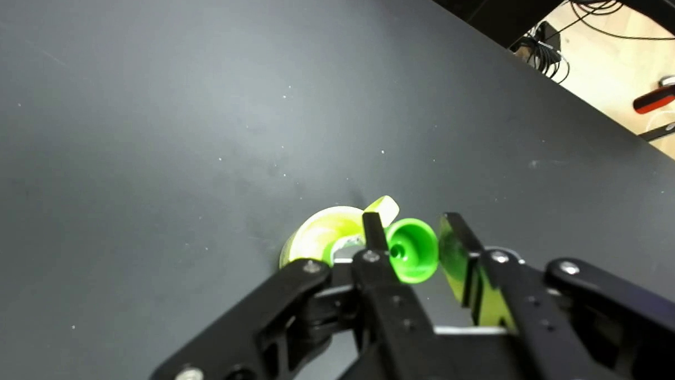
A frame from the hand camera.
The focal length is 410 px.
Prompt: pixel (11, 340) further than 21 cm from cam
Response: Yes

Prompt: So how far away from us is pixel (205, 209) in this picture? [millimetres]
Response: 395 mm

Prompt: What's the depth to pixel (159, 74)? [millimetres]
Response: 411 mm

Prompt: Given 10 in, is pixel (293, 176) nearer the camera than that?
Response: No

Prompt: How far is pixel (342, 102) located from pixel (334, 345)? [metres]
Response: 0.254 m

